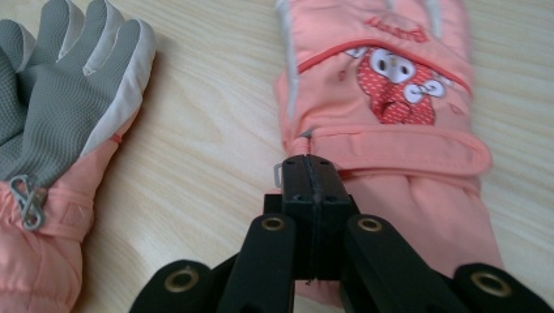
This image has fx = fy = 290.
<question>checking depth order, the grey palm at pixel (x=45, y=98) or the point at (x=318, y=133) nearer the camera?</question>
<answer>the point at (x=318, y=133)</answer>
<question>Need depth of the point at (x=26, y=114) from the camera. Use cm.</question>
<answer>15.9 cm</answer>
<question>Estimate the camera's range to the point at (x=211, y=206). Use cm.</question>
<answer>15.5 cm</answer>
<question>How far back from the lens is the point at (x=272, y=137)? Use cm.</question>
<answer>16.6 cm</answer>
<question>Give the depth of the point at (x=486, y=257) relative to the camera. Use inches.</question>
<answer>3.9 in</answer>
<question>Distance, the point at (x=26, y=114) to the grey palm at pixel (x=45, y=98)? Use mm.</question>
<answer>15 mm</answer>
